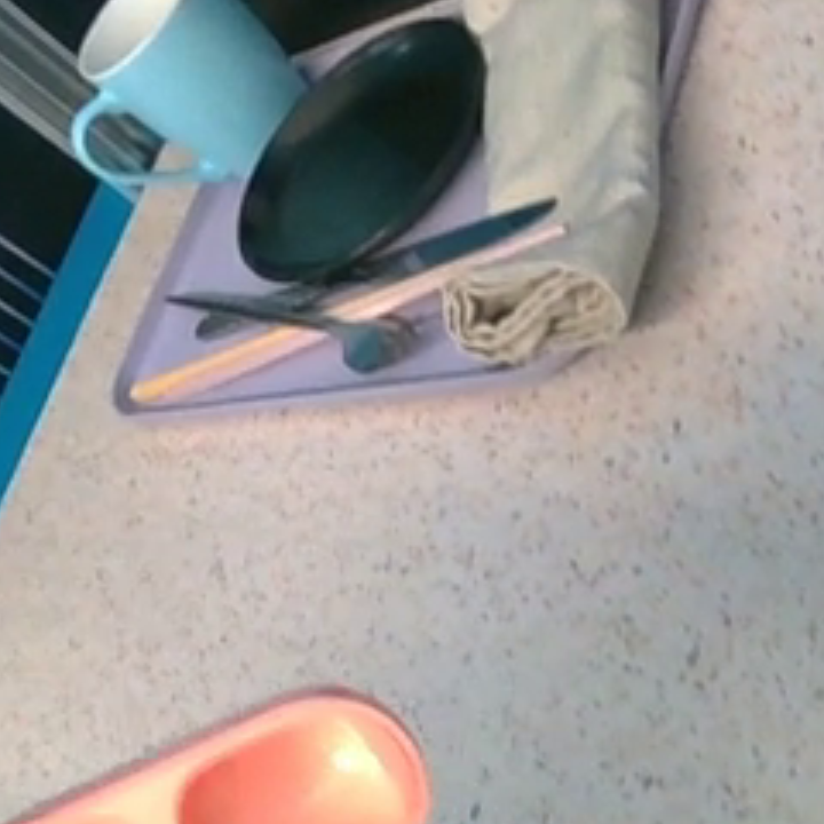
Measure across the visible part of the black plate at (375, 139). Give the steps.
True span ≈ 14.7 cm
Opposite edges: (251, 268), (474, 45)
Apparent span = √((474 - 251)² + (268 - 45)²) = 315 px
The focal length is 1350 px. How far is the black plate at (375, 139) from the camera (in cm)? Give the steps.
Distance from the camera = focal length · true span / apparent span = 1350 · 14.7 / 315 = 63.0 cm
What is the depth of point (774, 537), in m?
0.401
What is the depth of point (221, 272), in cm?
68.9
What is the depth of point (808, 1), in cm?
50.8
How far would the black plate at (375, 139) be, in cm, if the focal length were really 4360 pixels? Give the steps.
Distance from the camera = focal length · true span / apparent span = 4360 · 14.7 / 315 = 203.5 cm
